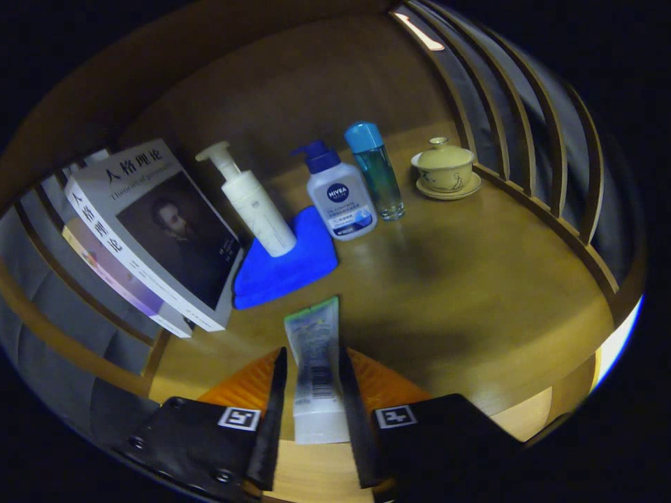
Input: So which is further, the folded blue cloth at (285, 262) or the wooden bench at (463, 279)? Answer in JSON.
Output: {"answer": "folded blue cloth"}
